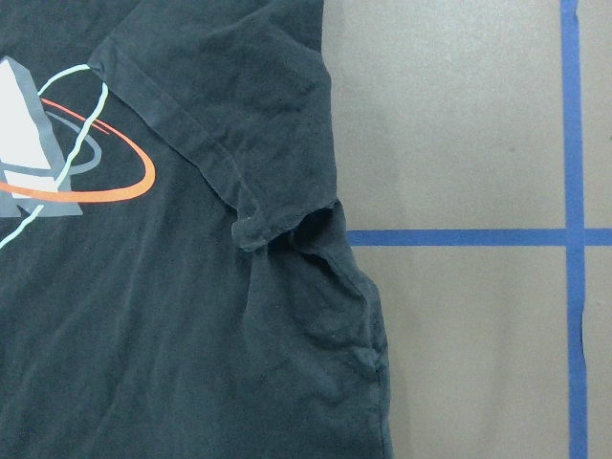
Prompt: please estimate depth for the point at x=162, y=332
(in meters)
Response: 0.28 meters from the camera.

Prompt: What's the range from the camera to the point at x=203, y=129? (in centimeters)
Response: Around 28 centimeters.

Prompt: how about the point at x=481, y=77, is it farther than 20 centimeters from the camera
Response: Yes.

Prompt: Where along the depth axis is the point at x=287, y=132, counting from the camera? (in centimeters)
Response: The depth is 25 centimeters.

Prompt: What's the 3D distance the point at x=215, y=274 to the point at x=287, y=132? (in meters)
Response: It comes to 0.10 meters.

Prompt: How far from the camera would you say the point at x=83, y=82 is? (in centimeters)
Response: It's about 30 centimeters away.

